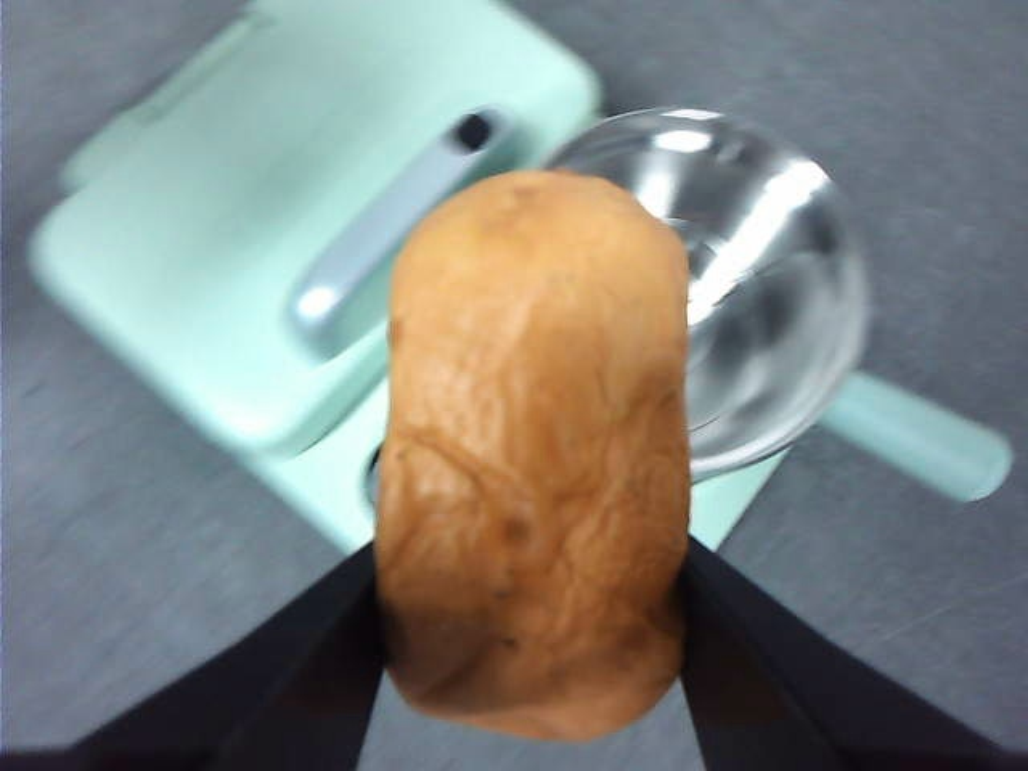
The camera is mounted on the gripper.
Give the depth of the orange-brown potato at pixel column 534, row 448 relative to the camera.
95 millimetres
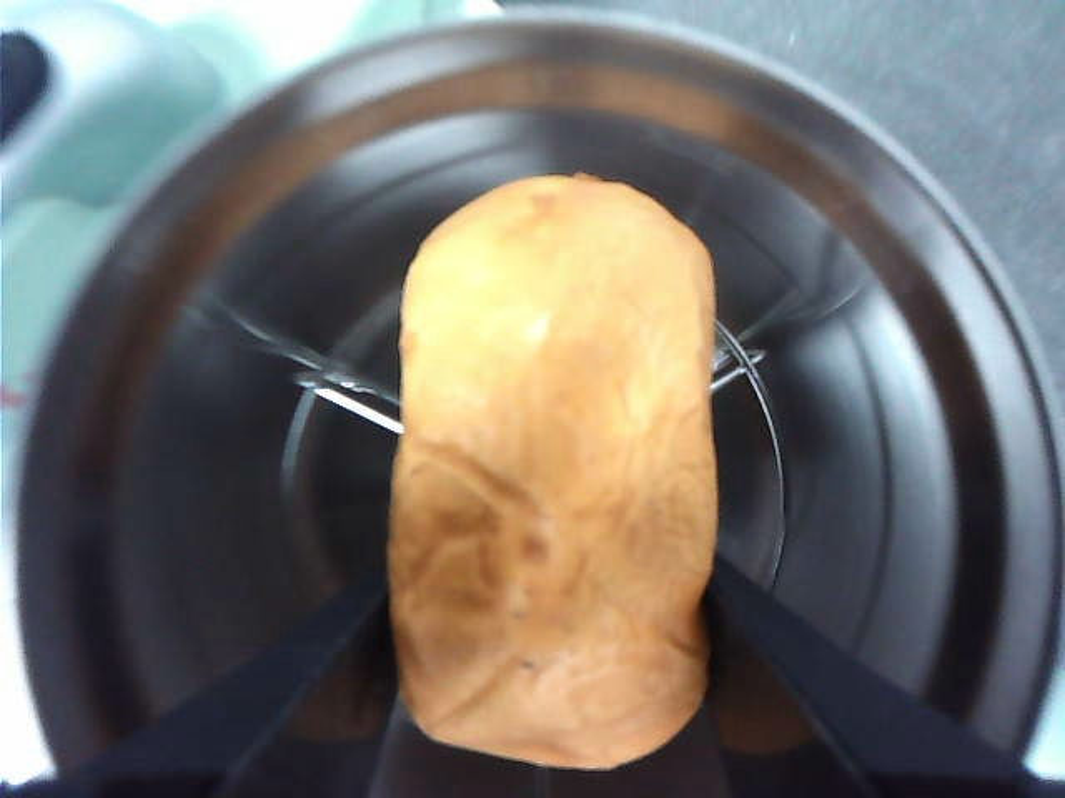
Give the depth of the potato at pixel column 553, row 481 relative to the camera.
94 millimetres
